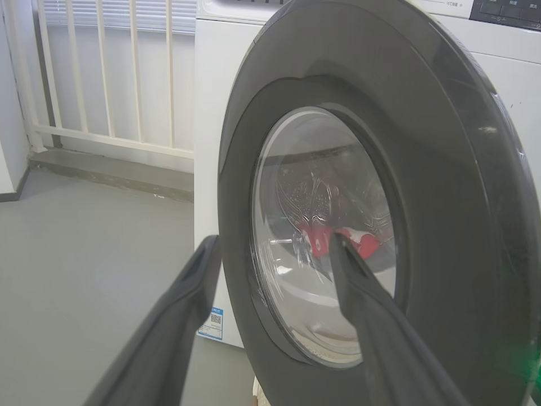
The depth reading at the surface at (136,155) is 5.2 feet.
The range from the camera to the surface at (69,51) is 4.5 feet.
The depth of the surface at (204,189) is 1.7 feet.
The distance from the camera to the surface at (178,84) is 4.4 feet.
